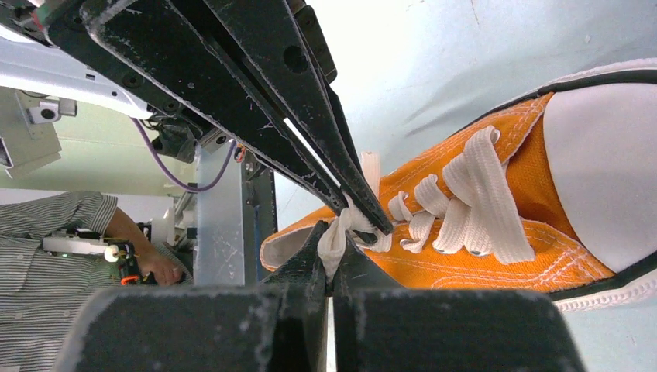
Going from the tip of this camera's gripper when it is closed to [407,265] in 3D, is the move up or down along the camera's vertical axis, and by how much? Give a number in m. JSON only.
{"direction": "down", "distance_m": 0.022}

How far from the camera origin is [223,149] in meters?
0.688

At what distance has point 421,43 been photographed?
23.2 cm

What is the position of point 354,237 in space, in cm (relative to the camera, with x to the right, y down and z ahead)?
(1.0, 2.2, 14.7)

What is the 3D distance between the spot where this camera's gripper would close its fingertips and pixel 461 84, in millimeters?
125

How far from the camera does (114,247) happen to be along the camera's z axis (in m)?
0.820

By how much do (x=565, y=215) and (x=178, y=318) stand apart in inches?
4.83

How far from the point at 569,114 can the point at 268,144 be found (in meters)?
0.104

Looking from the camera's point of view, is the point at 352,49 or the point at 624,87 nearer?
the point at 624,87

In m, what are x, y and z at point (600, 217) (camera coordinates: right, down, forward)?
(0.085, 0.010, 0.104)

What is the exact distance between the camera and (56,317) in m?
0.735

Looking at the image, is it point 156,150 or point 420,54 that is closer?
point 420,54

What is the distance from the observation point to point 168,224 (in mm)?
1095

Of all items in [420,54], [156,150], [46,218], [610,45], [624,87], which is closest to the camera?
[624,87]

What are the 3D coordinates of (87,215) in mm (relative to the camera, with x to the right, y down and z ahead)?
(-623, 75, 843)

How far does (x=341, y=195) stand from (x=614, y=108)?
0.093 metres

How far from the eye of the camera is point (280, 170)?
0.138 metres

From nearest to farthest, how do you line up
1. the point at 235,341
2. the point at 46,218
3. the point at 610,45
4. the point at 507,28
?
the point at 235,341
the point at 610,45
the point at 507,28
the point at 46,218

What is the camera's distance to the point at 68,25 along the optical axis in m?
0.090

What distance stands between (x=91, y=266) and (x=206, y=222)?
12.79 inches

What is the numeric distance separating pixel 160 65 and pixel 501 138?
0.121m

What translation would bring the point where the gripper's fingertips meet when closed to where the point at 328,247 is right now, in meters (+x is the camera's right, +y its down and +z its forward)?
(0.000, 0.002, -0.042)

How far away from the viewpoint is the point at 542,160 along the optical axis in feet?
0.381

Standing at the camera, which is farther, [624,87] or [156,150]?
[156,150]

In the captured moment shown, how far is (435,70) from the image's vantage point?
220mm

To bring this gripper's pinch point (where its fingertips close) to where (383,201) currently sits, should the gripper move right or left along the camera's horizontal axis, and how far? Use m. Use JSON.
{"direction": "right", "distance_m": 0.028}

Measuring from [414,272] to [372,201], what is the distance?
5.5 centimetres
